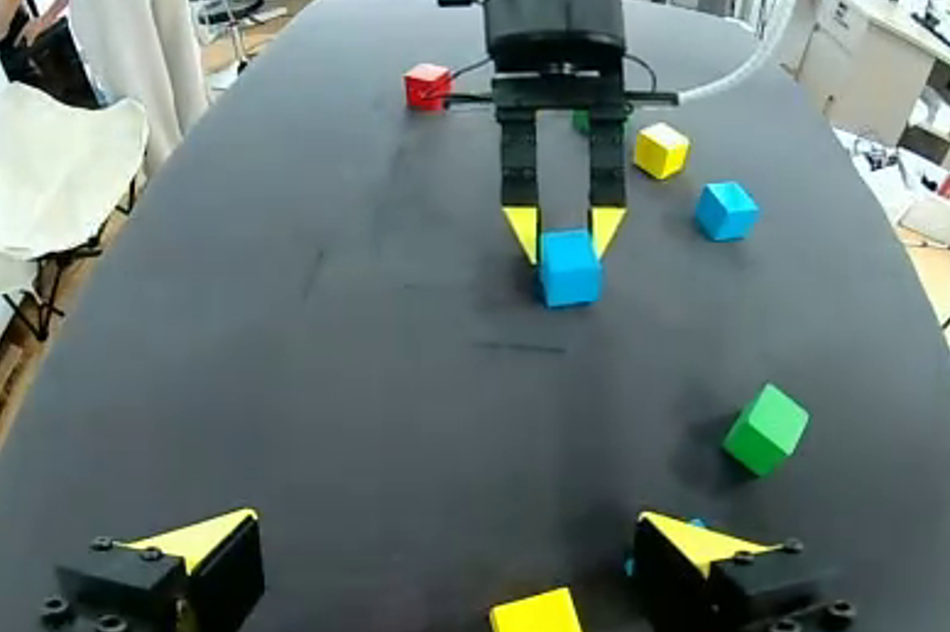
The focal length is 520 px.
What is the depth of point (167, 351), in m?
0.28
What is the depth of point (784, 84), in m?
0.51
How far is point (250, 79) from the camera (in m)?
0.49
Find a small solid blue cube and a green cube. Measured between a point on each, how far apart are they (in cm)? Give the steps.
Small solid blue cube: pixel (571, 265), depth: about 27.4 cm
Green cube: pixel (767, 432), depth: about 21.1 cm
Difference in the image plane: about 12.1 cm
Depth difference = 27.4 - 21.1 = 6.3 cm
Straight-line distance = sqrt(difference in the image plane^2 + depth difference^2) = sqrt(12.1^2 + 6.3^2) = 13.6 cm
